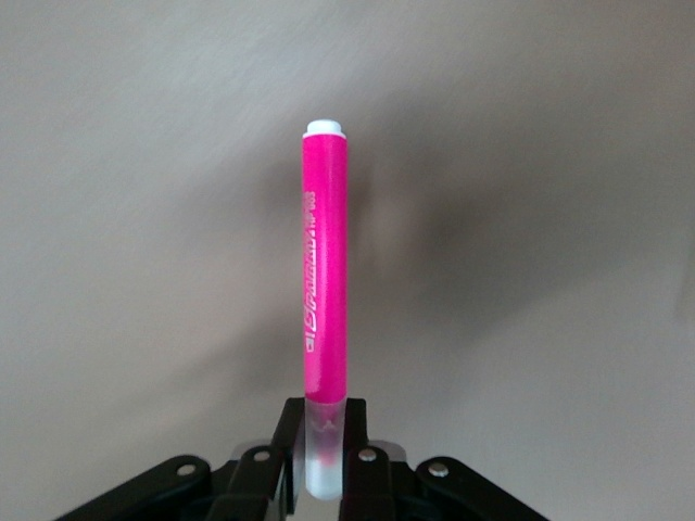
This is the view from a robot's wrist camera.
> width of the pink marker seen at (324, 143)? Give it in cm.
1.4
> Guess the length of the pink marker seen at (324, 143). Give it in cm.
12.6
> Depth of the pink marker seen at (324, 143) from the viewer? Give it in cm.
12.8
